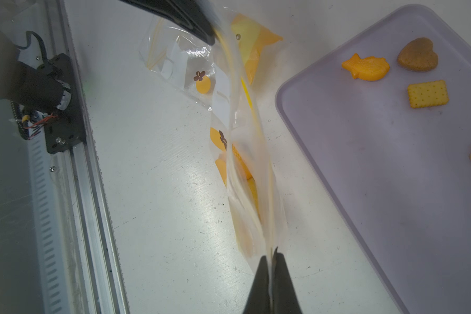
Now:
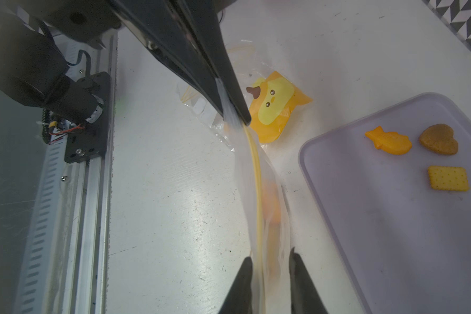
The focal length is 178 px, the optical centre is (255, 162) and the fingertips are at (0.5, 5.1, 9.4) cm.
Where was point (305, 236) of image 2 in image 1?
[292, 177]
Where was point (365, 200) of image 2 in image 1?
[345, 131]
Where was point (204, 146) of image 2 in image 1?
[181, 112]
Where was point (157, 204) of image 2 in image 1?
[147, 176]
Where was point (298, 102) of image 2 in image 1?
[266, 42]
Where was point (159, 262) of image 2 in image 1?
[160, 226]
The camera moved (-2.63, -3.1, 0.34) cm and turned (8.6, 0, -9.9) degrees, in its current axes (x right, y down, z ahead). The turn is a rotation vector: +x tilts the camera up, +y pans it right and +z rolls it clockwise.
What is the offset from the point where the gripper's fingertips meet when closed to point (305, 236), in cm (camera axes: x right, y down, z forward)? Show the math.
Match in image 1: (292, 177)
Lens distortion: small, but non-square pixels can throw off triangulation
Depth by eye ≈ 25.8 cm
Right of the camera ≈ 7.3 cm
Down from the camera ≈ 9.9 cm
From the fingertips = (right, down, depth) − fingertips = (7.3, 9.9, 25.8) − (0.5, 5.1, 9.4) = (6.8, 4.8, 16.4) cm
Would closing now pinch that exact spot? no
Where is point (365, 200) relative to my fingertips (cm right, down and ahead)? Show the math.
Match in image 1: (345, 131)
Lens distortion: small, but non-square pixels can throw off triangulation
Depth by eye ≈ 26.7 cm
Right of the camera ≈ 16.5 cm
Down from the camera ≈ 5.2 cm
From the fingertips = (right, down, depth) − fingertips = (16.5, 5.2, 26.7) − (0.5, 5.1, 9.4) = (16.0, 0.1, 17.3) cm
Would closing now pinch that exact spot? no
